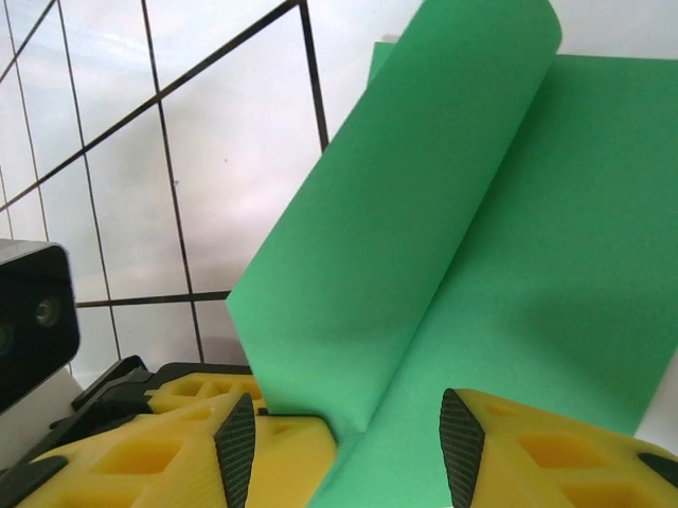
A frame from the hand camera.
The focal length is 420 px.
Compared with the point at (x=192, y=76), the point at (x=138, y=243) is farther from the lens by 5.1 cm.
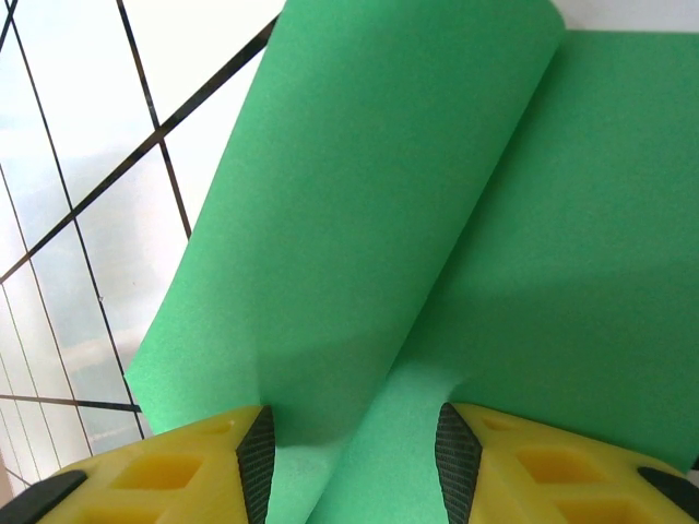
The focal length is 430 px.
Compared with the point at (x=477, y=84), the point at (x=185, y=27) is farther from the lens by 5.2 cm.
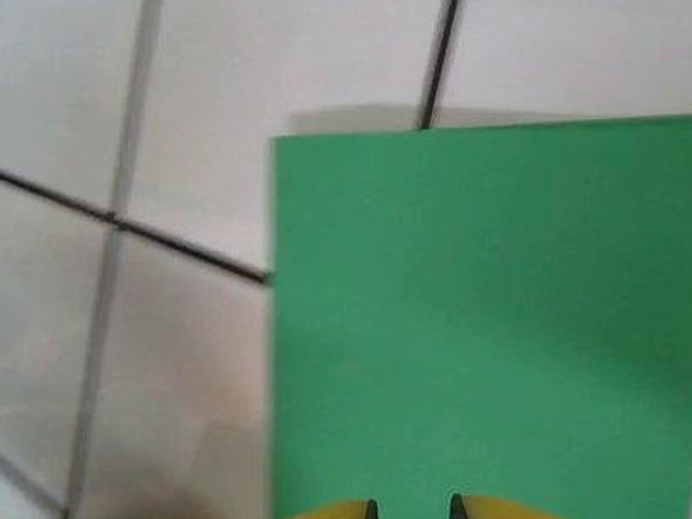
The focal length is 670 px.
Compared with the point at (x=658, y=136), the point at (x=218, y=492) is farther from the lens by 6.7 cm.
